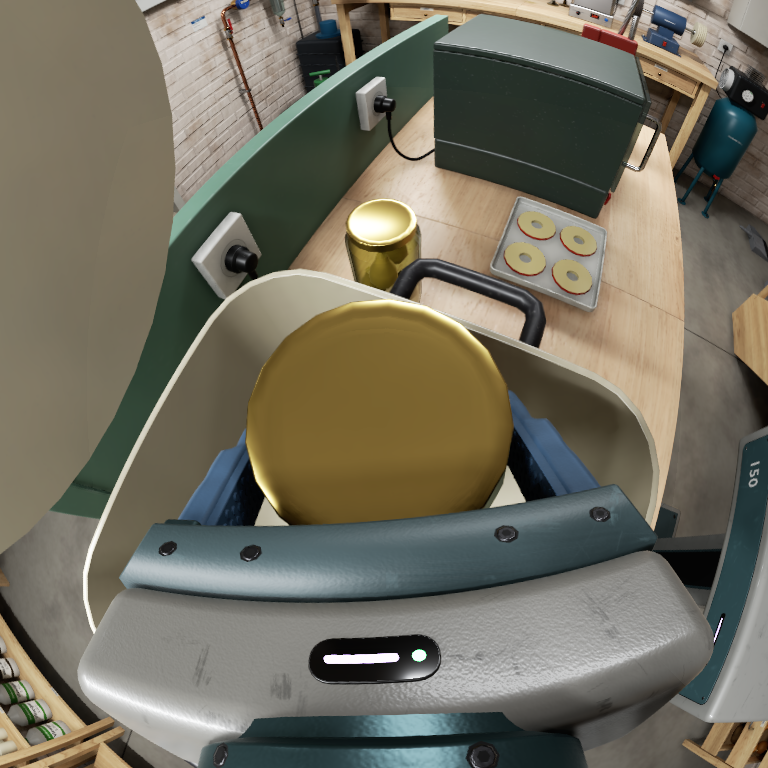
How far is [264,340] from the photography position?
11.58 inches

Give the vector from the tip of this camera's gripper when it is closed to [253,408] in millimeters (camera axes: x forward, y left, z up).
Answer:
(-48, 41, 9)

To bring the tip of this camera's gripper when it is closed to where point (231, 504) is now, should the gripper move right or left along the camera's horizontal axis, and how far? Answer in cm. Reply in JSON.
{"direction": "left", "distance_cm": 4.7}

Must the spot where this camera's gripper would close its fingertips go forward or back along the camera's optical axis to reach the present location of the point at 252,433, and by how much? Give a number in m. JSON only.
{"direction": "back", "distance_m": 0.051}

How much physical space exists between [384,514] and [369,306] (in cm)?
6.7

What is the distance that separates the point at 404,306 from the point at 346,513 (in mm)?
69

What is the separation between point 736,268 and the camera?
148.7 centimetres

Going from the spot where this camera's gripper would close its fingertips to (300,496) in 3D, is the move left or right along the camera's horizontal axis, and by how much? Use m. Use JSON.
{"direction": "left", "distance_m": 0.024}

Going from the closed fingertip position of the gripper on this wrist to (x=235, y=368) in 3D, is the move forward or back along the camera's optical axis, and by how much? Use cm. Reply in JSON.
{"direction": "forward", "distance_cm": 11.5}

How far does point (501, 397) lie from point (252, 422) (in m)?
0.08

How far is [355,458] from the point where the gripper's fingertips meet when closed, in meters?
0.06

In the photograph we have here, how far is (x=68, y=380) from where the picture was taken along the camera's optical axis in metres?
0.16

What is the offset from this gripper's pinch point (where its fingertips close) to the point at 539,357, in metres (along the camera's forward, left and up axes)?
(0.042, -0.090, 0.032)

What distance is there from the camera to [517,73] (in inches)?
16.40

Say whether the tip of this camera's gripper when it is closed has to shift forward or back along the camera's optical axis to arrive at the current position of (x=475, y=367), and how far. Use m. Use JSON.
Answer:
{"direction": "back", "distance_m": 0.048}

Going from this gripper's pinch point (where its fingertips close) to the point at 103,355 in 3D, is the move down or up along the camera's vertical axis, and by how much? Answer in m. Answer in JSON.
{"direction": "up", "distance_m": 0.034}

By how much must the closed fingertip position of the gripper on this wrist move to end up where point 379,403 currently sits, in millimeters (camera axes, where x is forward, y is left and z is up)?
(-50, 1, 11)

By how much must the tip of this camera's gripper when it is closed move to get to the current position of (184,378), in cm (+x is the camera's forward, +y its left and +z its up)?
(6.3, 13.1, 2.1)

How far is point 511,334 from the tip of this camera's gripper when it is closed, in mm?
411

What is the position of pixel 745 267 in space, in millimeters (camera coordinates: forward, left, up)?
(1487, -2220, 715)
